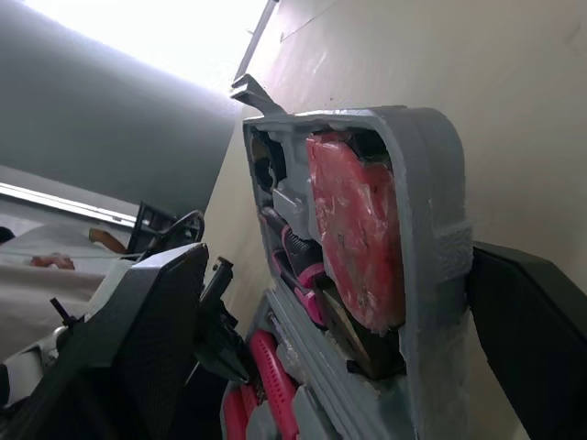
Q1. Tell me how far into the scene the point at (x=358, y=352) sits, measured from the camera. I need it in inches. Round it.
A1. About 5in from the camera.

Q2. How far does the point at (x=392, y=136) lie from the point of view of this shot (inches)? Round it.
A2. Depth: 3in.

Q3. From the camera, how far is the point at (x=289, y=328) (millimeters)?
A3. About 221mm.

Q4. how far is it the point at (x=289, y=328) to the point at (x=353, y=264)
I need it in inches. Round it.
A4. approx 5in

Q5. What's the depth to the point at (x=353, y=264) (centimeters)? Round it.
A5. Its depth is about 10cm.

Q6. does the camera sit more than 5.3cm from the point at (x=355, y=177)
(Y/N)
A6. Y

